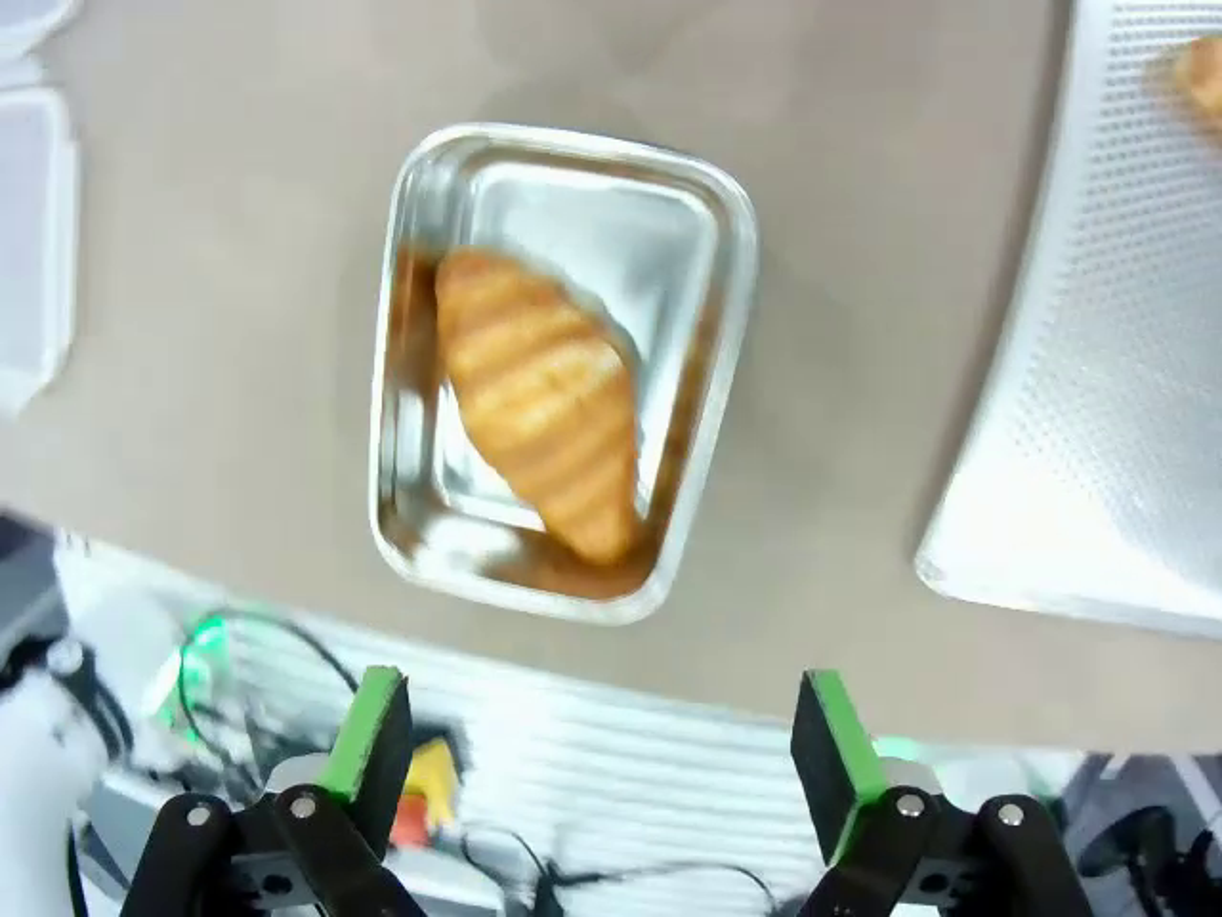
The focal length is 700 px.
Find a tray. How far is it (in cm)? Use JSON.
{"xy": [1127, 381], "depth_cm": 27.1}
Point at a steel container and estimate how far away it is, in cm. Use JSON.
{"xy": [737, 213], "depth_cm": 21.0}
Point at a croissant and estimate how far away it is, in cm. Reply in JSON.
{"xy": [545, 400], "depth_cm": 26.2}
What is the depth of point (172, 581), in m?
0.562
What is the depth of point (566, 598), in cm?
28.5
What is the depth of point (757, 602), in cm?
34.3
